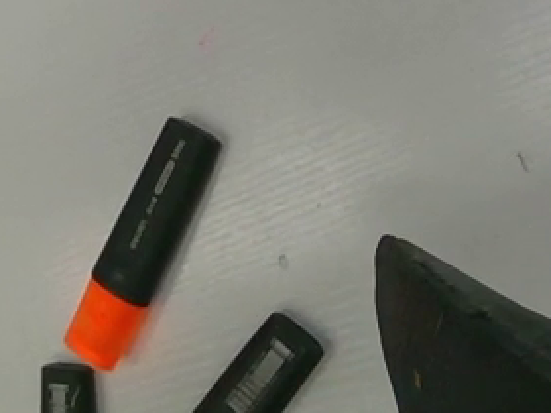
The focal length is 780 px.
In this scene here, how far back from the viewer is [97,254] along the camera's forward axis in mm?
326

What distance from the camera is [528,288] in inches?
10.68

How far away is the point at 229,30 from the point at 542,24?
0.11 metres

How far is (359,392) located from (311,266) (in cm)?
4.8

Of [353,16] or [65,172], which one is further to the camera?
[65,172]

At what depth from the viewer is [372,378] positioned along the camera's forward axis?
29.1cm

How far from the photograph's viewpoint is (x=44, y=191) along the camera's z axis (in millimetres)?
333

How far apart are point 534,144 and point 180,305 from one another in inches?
5.72

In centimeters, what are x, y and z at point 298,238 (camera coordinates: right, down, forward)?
(0.8, 1.2, 29.7)

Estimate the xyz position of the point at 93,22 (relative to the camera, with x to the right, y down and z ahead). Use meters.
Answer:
(-0.077, -0.078, 0.318)

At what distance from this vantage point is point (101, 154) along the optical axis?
32.2 cm

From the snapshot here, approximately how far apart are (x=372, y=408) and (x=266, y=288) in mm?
57

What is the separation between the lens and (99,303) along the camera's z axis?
1.015ft

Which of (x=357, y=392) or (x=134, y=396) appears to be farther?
(x=134, y=396)

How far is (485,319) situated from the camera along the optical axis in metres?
0.11

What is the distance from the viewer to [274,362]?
11.44 inches

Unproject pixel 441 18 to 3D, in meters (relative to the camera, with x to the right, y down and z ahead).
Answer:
(0.057, -0.065, 0.274)

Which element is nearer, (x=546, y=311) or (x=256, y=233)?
(x=546, y=311)

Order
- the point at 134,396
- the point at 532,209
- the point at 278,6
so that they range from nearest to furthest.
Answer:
the point at 532,209 → the point at 278,6 → the point at 134,396

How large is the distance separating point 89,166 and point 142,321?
6.9 centimetres

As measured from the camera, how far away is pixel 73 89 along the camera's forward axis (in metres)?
0.32

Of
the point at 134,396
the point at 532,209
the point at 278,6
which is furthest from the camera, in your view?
the point at 134,396

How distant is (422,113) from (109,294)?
0.14m
